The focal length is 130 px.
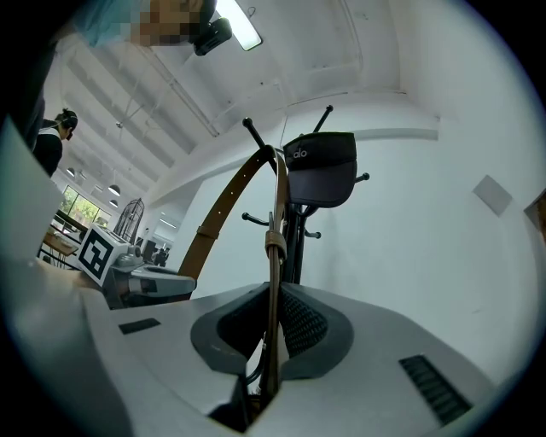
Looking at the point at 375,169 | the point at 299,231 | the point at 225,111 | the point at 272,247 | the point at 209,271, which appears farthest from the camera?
the point at 225,111

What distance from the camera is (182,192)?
6.067 feet

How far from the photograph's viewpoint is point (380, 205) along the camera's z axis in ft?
1.60

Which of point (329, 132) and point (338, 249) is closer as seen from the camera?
point (329, 132)

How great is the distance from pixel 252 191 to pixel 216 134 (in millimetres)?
2160

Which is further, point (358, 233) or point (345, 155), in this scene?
point (358, 233)

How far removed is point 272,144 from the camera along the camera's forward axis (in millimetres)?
1029

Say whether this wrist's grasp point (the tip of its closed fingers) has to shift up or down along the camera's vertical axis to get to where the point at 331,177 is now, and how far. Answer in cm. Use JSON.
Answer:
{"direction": "up", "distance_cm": 11.6}

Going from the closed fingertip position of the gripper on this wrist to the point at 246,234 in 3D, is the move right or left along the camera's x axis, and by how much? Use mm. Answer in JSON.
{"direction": "left", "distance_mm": 153}

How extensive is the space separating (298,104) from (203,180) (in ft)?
5.19

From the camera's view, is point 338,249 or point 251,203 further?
point 251,203

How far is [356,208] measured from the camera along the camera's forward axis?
53.2 cm

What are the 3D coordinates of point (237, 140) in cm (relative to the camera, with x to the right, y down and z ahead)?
(-49.5, -102.7, 151.6)

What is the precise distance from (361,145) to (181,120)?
136.59 inches

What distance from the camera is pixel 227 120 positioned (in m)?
1.95

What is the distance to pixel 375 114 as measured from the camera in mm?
717

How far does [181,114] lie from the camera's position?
1.95 m

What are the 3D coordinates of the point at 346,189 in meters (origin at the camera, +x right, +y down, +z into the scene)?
(0.112, -0.046, 0.184)

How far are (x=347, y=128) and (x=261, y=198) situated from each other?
81.4 cm

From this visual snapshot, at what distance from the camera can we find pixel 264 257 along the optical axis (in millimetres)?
604

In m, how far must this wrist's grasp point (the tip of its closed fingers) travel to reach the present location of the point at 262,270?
0.51

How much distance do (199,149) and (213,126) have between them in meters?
0.69

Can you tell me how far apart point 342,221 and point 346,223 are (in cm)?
2.0

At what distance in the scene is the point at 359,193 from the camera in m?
0.56

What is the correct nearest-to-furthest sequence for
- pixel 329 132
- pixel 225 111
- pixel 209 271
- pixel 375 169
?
1. pixel 329 132
2. pixel 375 169
3. pixel 209 271
4. pixel 225 111

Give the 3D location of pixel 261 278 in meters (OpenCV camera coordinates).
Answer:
(-0.062, 0.276, 0.555)

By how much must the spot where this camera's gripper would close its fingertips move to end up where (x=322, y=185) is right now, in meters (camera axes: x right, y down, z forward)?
(0.080, -0.103, 0.082)
